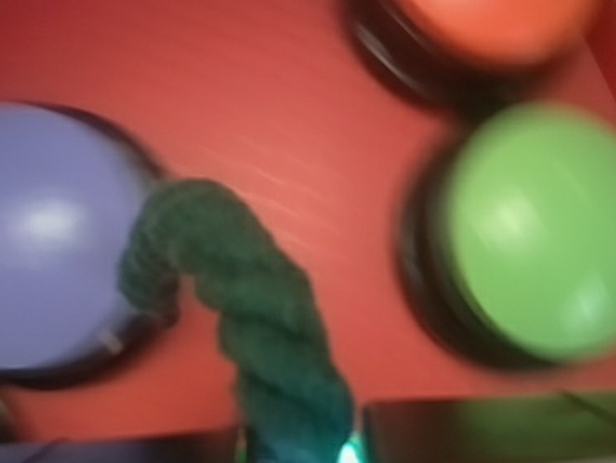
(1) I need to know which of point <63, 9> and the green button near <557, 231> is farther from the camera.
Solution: Point <63, 9>
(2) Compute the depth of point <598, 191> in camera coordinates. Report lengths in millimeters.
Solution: 158 mm
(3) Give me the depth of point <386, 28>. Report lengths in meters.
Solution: 0.174 m
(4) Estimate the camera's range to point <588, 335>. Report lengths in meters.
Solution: 0.156 m
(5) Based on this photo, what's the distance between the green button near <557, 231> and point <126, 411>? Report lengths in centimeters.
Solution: 14.3 cm
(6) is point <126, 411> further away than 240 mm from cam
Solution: No
